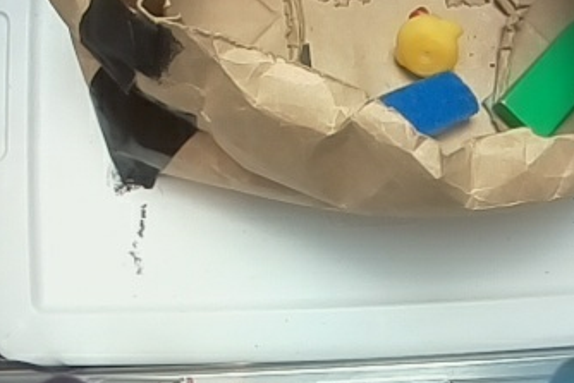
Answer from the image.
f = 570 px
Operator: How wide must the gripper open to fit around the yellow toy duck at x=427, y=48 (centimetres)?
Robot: roughly 3.3 centimetres
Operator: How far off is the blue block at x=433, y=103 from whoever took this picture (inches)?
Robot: The depth is 11.1 inches.
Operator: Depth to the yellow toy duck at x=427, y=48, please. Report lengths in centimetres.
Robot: Roughly 28.5 centimetres from the viewpoint.
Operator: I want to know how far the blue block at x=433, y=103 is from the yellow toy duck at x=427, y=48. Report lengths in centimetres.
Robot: I get 2.9 centimetres.
